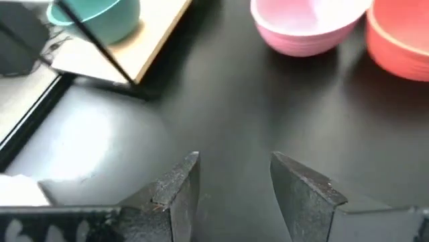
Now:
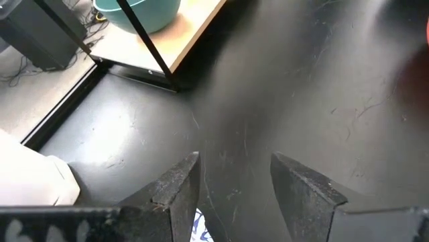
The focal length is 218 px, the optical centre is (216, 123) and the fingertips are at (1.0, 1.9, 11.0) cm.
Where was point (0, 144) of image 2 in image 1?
out of view
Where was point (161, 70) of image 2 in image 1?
[126, 82]
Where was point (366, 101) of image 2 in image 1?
[329, 104]
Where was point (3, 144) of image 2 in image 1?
out of view
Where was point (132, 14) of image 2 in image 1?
[86, 29]
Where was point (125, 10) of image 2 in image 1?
[78, 25]
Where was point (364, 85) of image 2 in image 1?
[323, 89]
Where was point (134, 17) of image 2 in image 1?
[89, 32]
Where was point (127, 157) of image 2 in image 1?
[99, 170]
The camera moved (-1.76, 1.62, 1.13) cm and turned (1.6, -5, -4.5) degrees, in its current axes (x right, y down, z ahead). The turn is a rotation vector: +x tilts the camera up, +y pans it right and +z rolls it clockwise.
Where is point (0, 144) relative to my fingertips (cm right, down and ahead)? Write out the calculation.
In image 1: out of view, so can't triangulate
Estimated depth: about 22.9 cm
Right of the camera: about -23.0 cm
Down from the camera: about 2.3 cm
From the fingertips = (right, down, depth) - fingertips = (-23.0, 2.3, 22.9) - (1.0, 1.9, 11.0) = (-24.0, 0.4, 11.9) cm
Between the fingers? no
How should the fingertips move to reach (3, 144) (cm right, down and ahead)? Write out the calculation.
In image 1: out of view, so can't triangulate
Estimated depth: about 23.1 cm
Right of the camera: about -22.9 cm
Down from the camera: about 2.3 cm
From the fingertips = (right, down, depth) - fingertips = (-22.9, 2.3, 23.1) - (1.0, 1.9, 11.0) = (-23.9, 0.4, 12.1) cm
Between the fingers? no
